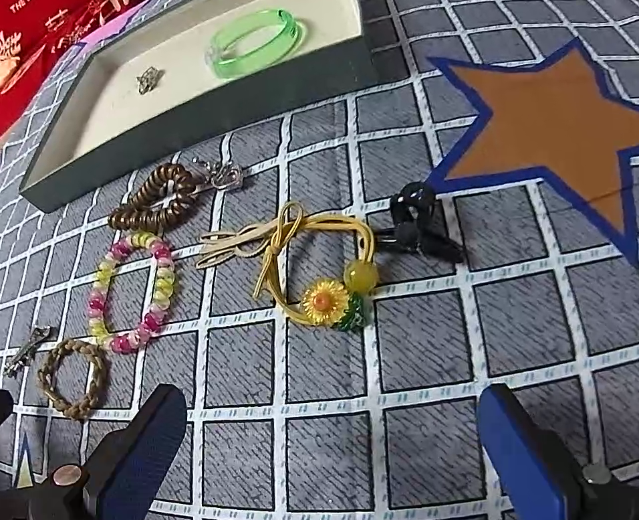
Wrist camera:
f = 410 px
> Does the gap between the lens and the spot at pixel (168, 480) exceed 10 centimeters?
yes
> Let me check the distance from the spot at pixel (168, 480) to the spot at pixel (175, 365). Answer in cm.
~5.4 centimeters
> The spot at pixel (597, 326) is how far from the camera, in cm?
~12.6 centimeters
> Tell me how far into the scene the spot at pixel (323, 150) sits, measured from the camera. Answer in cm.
~20.6 centimeters
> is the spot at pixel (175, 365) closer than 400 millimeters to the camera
yes
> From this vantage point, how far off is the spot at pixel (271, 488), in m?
~0.139 meters
